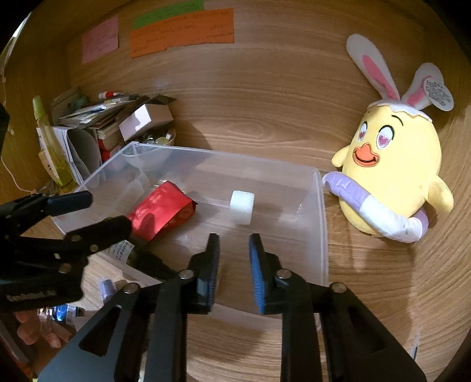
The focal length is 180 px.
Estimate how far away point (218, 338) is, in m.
0.126
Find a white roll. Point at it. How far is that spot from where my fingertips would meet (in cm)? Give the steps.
Where the fingertips would meet: pixel (233, 245), depth ≈ 12.9 cm
White roll: pixel (241, 206), depth ≈ 19.8 cm
Forward = object depth - fingertip depth = 19.8 - 12.9 = 6.9 cm
Right of the fingertips ≈ 0.9 cm
Down from the fingertips ≈ -2.5 cm
Straight-line distance = sqrt(forward^2 + right^2 + down^2) = sqrt(6.9^2 + 0.9^2 + (-2.5)^2) = 7.4 cm
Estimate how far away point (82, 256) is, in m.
0.074
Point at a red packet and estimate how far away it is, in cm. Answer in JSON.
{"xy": [167, 207], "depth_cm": 20.7}
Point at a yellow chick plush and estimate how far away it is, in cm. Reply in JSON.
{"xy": [375, 166], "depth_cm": 14.9}
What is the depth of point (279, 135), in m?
0.289
